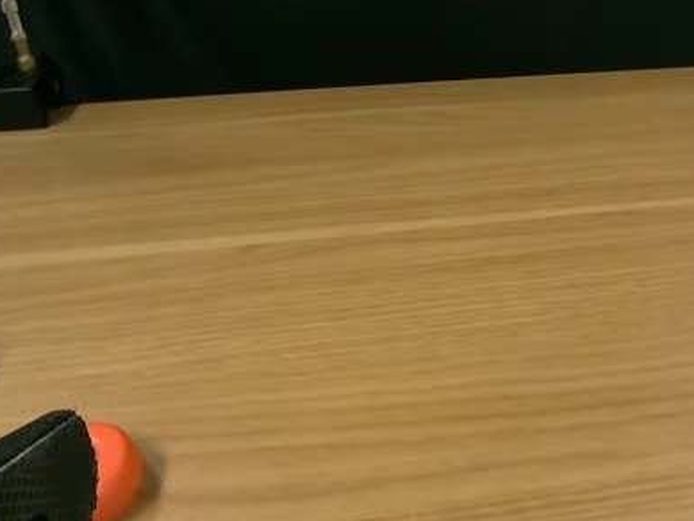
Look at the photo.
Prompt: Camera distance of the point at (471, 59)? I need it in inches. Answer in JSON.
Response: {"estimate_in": 27.8}

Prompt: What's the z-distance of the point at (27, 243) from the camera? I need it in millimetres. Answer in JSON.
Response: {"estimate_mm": 434}

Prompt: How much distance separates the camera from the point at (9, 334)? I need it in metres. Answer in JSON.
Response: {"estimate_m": 0.368}

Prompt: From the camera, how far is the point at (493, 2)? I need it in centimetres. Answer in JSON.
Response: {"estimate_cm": 67.2}

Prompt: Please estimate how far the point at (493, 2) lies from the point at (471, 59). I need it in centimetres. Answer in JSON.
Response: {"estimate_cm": 6.3}

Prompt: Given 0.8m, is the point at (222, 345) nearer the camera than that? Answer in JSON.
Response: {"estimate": true}

